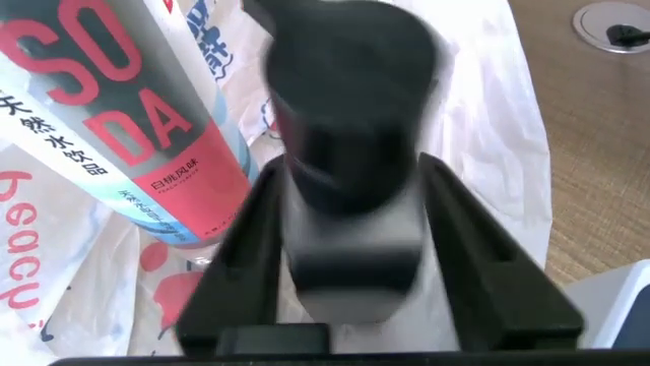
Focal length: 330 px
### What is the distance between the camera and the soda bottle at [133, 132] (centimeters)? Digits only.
8.4

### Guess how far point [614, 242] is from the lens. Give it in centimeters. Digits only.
17.0

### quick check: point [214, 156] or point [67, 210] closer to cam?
point [214, 156]

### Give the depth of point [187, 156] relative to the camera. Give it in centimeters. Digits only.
10.1

